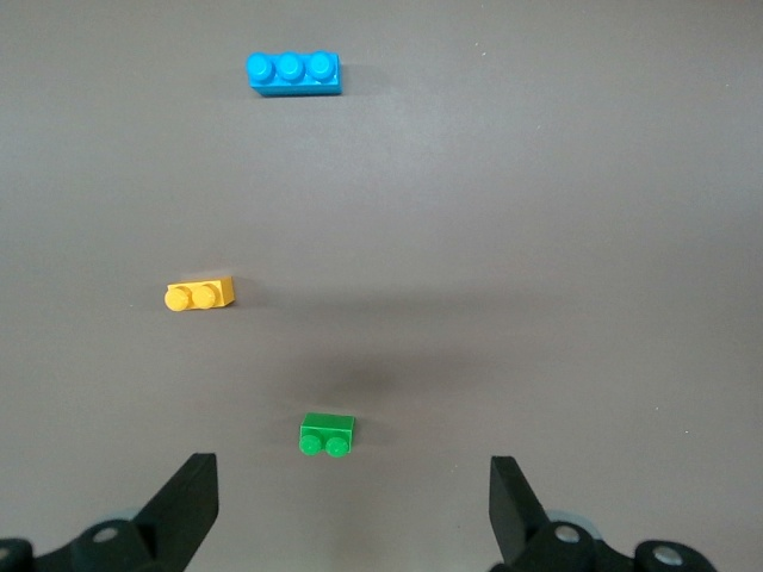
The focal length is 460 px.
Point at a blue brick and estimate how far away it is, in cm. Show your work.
Location: (279, 74)
Edges: (248, 74), (340, 73)
Size in the image = sqrt((340 - 248)^2 + (74 - 73)^2) = 92 px
Real size ≈ 9.5 cm
Distance from the camera = focal length * real size / size in the image = 460 * 9.5 / 92 = 47.5 cm
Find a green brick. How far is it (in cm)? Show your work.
Location: (324, 431)
Edges: (301, 432), (352, 437)
Size in the image = sqrt((352 - 301)^2 + (437 - 432)^2) = 51 px
Real size ≈ 6.2 cm
Distance from the camera = focal length * real size / size in the image = 460 * 6.2 / 51 = 55.9 cm
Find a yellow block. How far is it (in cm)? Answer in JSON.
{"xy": [203, 294], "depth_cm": 51.6}
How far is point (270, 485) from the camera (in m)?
0.619
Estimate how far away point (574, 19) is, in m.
0.506
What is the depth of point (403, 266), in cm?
56.1
